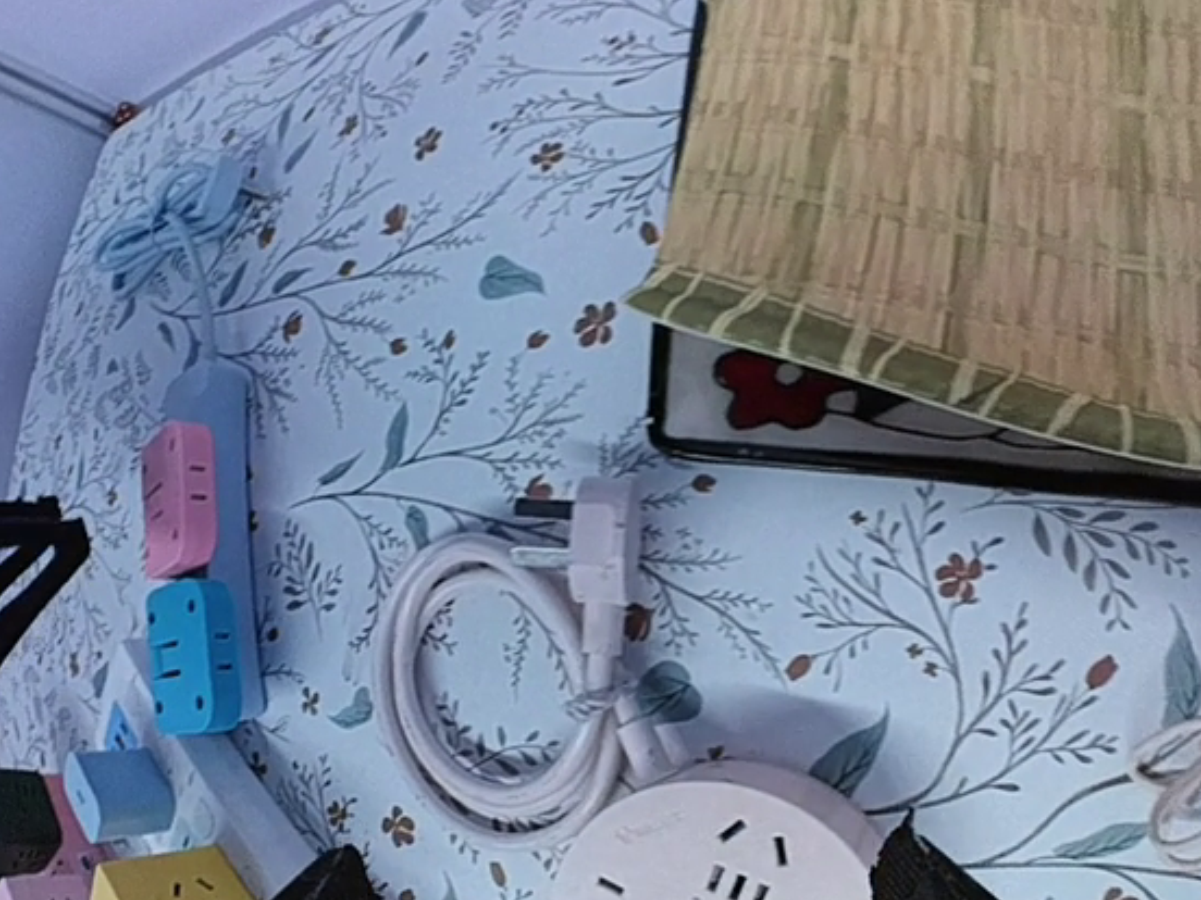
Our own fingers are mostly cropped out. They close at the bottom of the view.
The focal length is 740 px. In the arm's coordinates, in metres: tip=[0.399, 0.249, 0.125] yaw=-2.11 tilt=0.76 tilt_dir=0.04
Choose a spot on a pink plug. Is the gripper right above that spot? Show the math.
Pink plug: at (179, 459)
Where the gripper would land: (815, 756)
Gap right in the image ~ -0.240 m
Gap up in the image ~ 0.108 m
Image right, in the arm's axes = (cos(yaw), sin(yaw)) = (cos(-2.11), sin(-2.11)) = (-0.513, -0.858)
Image up, in the arm's axes = (-sin(yaw), cos(yaw)) = (0.858, -0.513)
Move = gap right * image right + gap up * image up = -0.240 * (-0.513, -0.858) + 0.108 * (0.858, -0.513) = (0.216, 0.151) m
New position = tip + move = (0.399, 0.249) + (0.216, 0.151) = (0.615, 0.400) m
Length of the move = sqrt(0.216**2 + 0.151**2) = 0.264 m
Lined up (within 0.02 m)? 0.264 >= 0.02, so no
